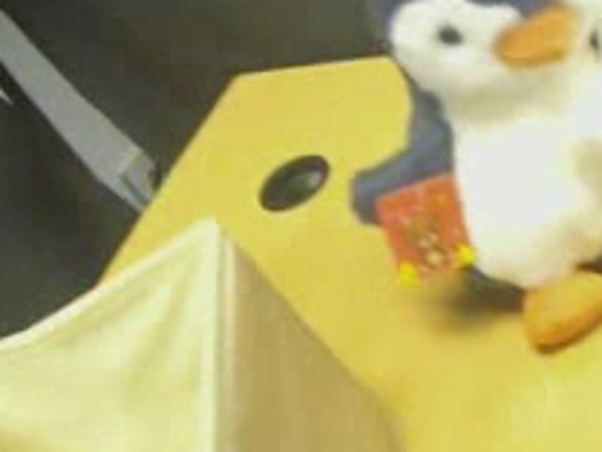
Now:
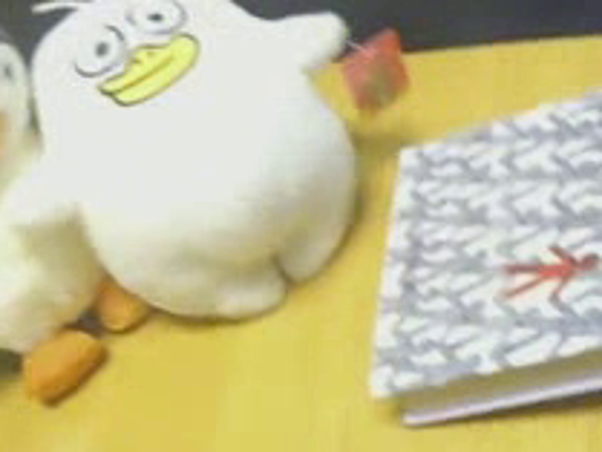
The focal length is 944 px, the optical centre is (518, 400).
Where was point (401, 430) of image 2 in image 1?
out of view
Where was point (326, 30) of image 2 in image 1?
out of view
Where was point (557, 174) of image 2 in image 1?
out of view
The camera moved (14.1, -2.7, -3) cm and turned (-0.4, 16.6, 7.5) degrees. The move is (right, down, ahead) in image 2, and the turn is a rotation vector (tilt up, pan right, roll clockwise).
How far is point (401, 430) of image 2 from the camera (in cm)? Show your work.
Match in image 1: out of view, so can't triangulate
Depth by eye ≈ 44.3 cm
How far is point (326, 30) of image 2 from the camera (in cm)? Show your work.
Match in image 1: out of view, so can't triangulate
Depth by eye ≈ 44.4 cm
